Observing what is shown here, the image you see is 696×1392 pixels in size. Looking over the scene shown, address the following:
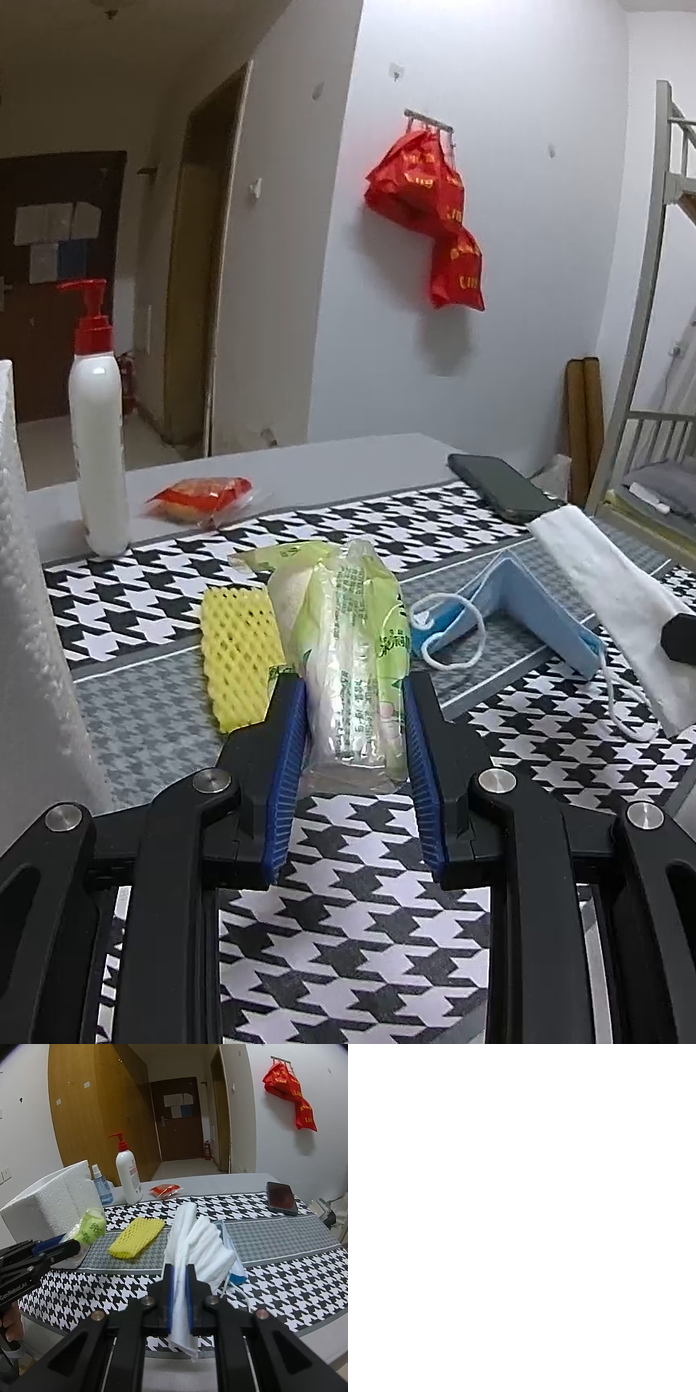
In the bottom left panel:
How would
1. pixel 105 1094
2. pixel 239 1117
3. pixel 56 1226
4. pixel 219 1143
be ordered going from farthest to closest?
pixel 219 1143
pixel 239 1117
pixel 105 1094
pixel 56 1226

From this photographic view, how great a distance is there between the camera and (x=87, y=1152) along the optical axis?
1327 millimetres

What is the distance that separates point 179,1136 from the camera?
3.489 meters

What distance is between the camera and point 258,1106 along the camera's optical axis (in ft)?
3.028

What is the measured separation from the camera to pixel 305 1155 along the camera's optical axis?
3.466ft

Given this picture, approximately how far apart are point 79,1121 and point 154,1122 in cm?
252.7

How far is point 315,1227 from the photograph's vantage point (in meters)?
0.257

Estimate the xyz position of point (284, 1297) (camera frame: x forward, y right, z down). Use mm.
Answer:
(163, 147, 104)

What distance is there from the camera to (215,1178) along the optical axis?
0.518 meters

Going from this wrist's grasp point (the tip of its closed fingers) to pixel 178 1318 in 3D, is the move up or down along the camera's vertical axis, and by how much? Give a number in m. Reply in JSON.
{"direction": "down", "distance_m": 0.022}

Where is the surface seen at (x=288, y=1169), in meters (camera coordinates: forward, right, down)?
(1.162, 1.024, -0.452)

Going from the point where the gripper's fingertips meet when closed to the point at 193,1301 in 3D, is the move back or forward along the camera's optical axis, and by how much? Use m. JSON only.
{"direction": "back", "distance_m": 0.049}

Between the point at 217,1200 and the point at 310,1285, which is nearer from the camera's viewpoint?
the point at 310,1285

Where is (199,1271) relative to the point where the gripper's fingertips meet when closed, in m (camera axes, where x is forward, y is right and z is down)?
(0.003, 0.017, 0.002)

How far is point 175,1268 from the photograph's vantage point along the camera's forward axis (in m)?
0.118

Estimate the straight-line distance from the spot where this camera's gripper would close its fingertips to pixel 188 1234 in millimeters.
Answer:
33

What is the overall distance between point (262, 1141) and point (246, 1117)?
0.308 m

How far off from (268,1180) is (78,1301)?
1.961 ft

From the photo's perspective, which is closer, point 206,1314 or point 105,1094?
point 206,1314

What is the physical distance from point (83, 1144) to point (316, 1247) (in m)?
1.728

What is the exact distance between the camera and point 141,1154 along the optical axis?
7.645 ft

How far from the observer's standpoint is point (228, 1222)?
31.8 centimetres

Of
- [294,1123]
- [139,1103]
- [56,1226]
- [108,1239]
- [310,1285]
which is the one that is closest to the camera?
[310,1285]

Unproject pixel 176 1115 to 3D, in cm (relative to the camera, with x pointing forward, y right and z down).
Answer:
(320.2, 3.4, -234.3)

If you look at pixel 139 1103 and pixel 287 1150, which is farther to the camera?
pixel 139 1103

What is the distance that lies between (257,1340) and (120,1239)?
28.5 centimetres

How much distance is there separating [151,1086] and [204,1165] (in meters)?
2.280
